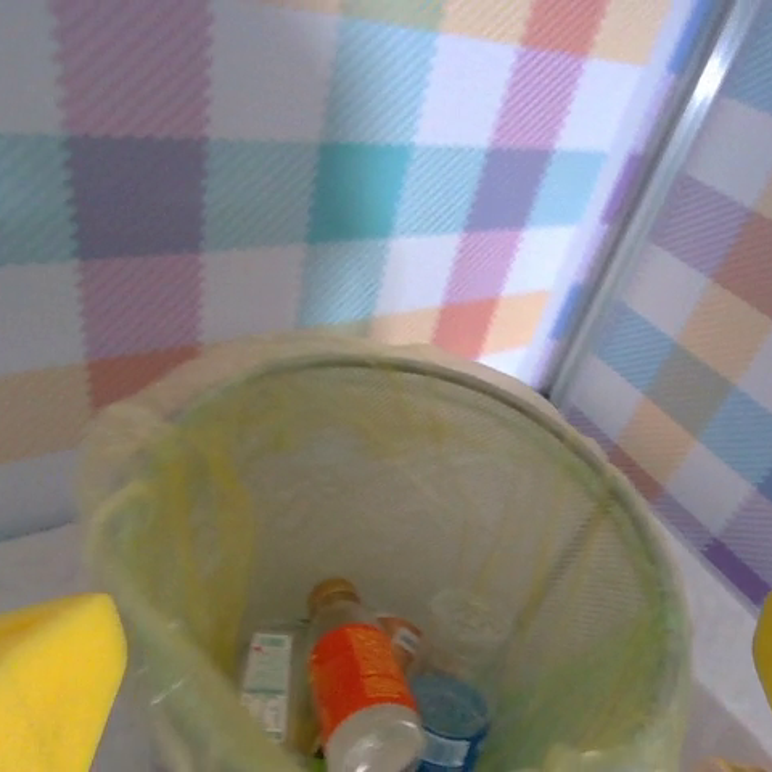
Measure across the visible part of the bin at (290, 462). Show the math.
True size ≈ 26.1 cm
Edges: (89, 553), (663, 553)
Size in pixels = 663 − 89 = 574 px
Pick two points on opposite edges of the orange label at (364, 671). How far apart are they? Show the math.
True size ≈ 5.6 cm
Edges: (312, 691), (395, 661)
Size in pixels = √((395 − 312)² + (691 − 661)²) = 88 px
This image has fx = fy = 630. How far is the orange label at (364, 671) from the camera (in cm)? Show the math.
Distance from the camera = focal length × true size ÷ size in pixels = 630 × 5.6 ÷ 88 = 40.1 cm
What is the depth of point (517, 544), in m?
0.428
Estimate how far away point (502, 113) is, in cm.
56.7
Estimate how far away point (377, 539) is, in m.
0.470
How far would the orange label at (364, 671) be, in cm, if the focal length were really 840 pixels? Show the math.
Distance from the camera = focal length × true size ÷ size in pixels = 840 × 5.6 ÷ 88 = 53.5 cm
